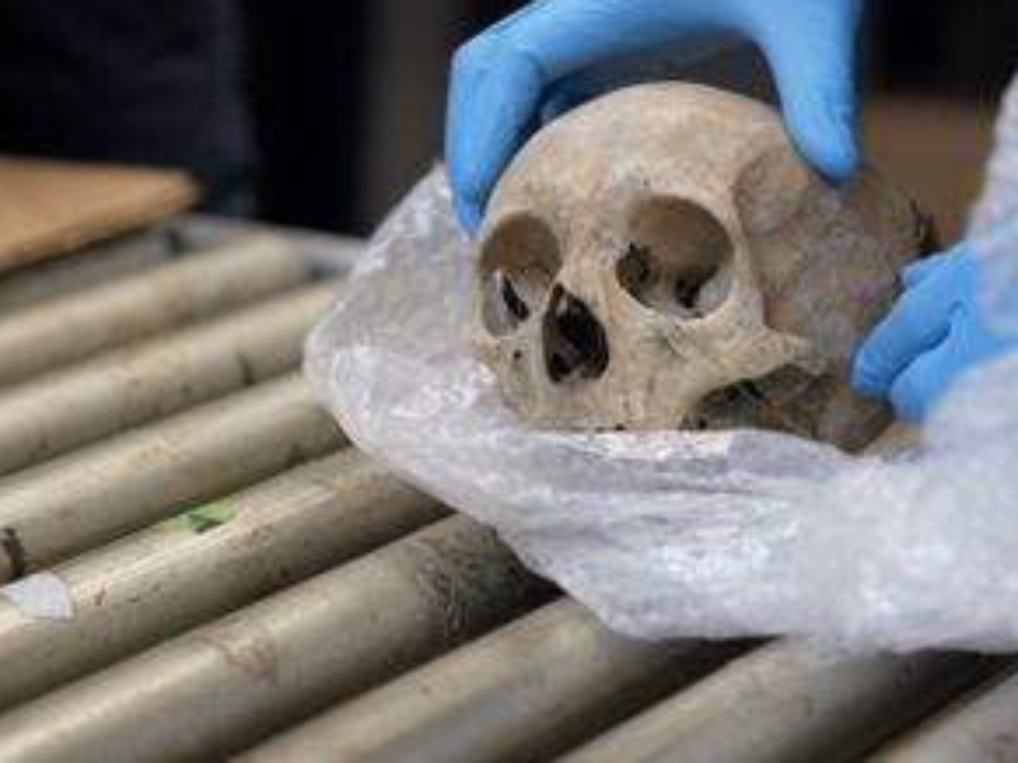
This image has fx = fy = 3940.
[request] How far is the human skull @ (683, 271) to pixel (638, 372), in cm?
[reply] 5.0
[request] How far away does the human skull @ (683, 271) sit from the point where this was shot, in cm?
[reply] 146.3
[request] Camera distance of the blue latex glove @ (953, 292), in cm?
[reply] 140.4
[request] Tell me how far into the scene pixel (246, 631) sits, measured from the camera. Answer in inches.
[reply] 53.5
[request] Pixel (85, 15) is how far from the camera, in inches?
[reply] 80.1
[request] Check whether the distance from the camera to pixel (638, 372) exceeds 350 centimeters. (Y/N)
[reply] N.
